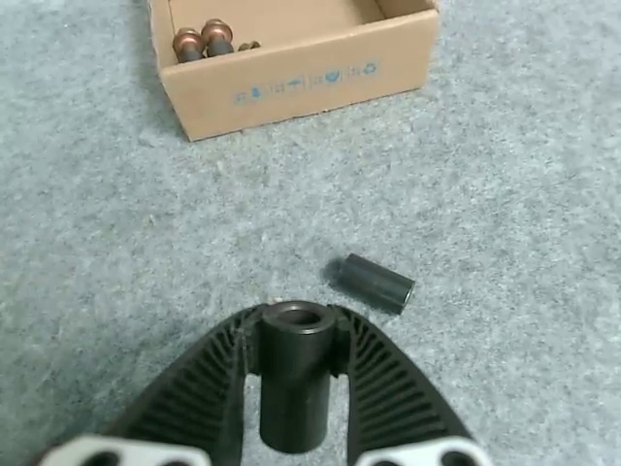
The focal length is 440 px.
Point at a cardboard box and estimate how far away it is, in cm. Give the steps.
Pixel: (300, 79)
Edge pixels: (157, 70), (427, 70)
Apparent size = 427 - 157 = 270 px
Real size ~ 15.4 cm
Depth = focal length * real size / apparent size = 440 * 15.4 / 270 = 25.1 cm
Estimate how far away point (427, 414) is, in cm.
8.5
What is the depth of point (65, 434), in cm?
18.7
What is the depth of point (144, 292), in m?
0.22
